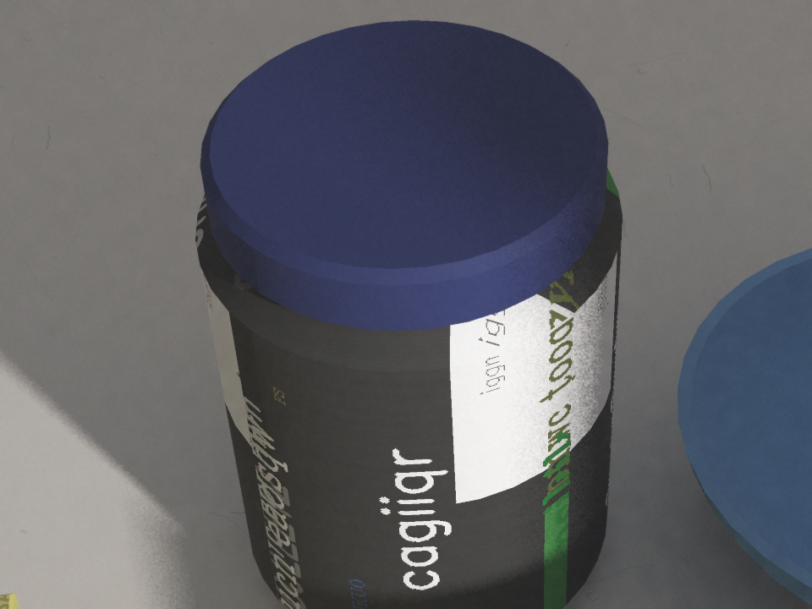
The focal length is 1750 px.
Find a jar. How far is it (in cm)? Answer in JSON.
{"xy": [415, 317], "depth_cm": 30.2}
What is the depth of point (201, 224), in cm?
33.5
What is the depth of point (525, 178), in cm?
31.1
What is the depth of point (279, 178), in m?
0.315
